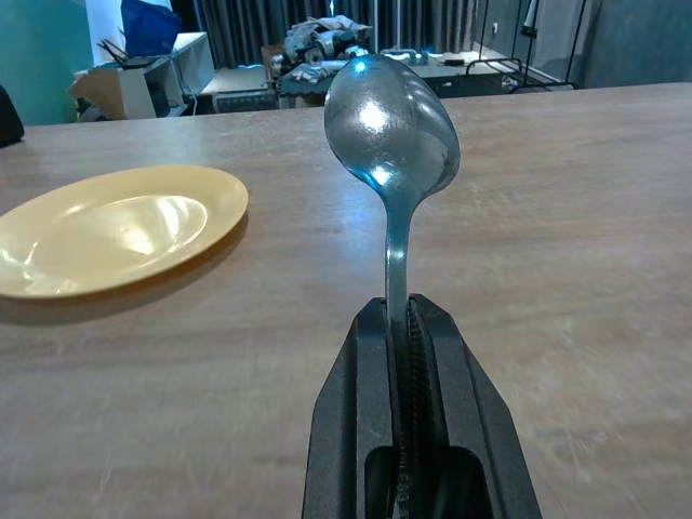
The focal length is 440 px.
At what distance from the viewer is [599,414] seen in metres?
0.179

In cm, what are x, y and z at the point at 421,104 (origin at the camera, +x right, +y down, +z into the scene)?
(2.4, -4.7, 14.0)

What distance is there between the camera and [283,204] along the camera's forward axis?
357mm

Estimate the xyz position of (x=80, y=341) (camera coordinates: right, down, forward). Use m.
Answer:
(-0.141, 0.047, 0.232)

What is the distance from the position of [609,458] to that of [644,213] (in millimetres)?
224

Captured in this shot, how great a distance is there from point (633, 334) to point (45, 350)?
11.73 inches

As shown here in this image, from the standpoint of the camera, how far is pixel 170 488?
16.1cm

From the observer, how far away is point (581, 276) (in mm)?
258

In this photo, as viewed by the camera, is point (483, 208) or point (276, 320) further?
point (483, 208)

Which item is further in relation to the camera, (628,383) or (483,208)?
(483,208)

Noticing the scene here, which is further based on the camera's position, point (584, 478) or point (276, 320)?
point (276, 320)

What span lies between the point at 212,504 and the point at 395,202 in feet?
0.406

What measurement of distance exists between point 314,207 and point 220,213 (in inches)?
2.90

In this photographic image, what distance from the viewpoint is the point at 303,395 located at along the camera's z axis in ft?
0.634

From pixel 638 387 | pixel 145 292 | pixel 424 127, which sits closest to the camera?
pixel 424 127

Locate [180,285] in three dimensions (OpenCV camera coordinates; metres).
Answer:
(-0.102, 0.021, 0.270)

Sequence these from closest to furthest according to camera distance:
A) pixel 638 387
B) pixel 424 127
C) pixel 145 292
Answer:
pixel 424 127, pixel 638 387, pixel 145 292

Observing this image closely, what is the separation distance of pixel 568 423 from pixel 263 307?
159 millimetres

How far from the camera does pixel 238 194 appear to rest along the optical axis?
36.7cm

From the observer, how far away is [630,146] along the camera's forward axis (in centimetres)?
43.7

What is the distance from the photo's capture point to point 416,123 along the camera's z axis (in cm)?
13.4

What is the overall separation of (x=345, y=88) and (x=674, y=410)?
0.598ft

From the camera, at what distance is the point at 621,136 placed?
463 millimetres
